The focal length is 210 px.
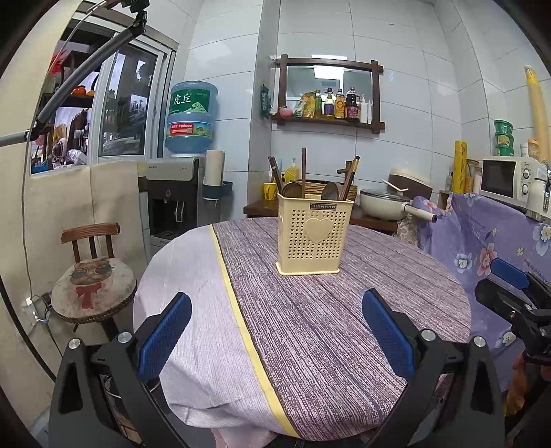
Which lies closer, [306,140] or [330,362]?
[330,362]

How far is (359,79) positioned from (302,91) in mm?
432

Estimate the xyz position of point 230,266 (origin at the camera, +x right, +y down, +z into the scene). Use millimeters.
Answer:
(-97, 73, 434)

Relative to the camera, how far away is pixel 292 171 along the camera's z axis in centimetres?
136.0

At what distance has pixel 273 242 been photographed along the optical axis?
0.593 metres

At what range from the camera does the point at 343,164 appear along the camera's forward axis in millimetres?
1330

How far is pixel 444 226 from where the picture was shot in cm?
82.0

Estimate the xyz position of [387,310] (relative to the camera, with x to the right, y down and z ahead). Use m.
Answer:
(0.051, 0.036, 0.083)

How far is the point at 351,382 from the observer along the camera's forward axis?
17.6cm

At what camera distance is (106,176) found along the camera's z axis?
0.692 meters

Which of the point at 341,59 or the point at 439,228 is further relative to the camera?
the point at 341,59

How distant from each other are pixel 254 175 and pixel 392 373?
3.799 feet

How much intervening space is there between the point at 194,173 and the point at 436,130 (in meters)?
1.612

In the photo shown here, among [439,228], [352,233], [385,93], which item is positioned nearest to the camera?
[352,233]

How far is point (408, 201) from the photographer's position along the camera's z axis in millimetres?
917

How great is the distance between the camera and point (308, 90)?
123.6cm

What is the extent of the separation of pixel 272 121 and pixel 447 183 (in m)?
1.358

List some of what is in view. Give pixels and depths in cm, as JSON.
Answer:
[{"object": "utensil holder", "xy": [313, 234], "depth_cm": 39.5}]
